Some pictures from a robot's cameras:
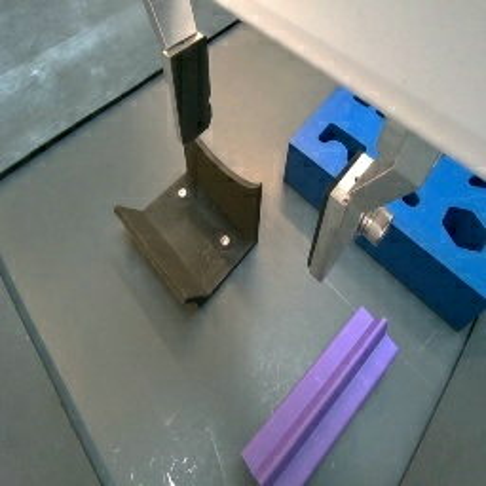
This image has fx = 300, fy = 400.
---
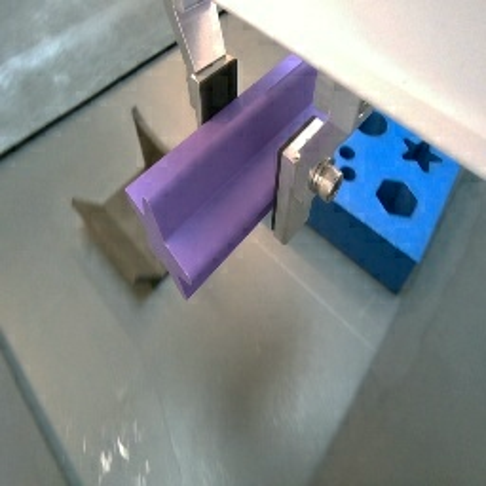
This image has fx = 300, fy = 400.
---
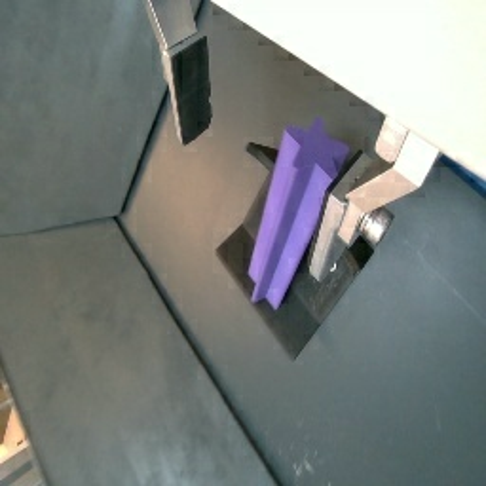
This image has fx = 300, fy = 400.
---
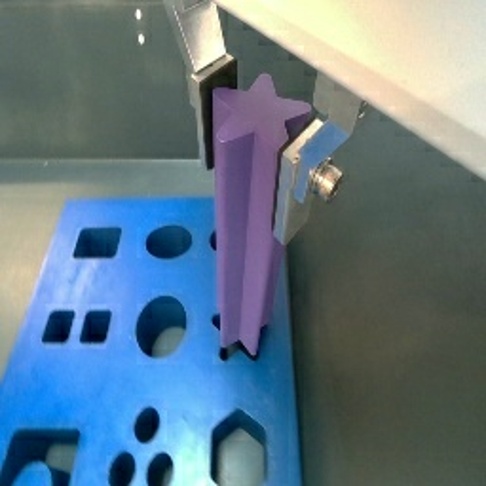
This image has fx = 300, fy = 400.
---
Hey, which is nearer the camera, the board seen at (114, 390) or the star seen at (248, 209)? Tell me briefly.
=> Going with the star.
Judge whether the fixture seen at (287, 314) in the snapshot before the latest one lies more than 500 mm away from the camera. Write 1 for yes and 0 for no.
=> 0
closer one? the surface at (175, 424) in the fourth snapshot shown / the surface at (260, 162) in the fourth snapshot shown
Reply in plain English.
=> Going with the surface at (260, 162) in the fourth snapshot shown.
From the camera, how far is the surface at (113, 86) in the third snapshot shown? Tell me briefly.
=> Looks like 373 mm.
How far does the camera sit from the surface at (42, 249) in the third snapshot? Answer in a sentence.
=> The surface at (42, 249) in the third snapshot sits about 443 mm away.
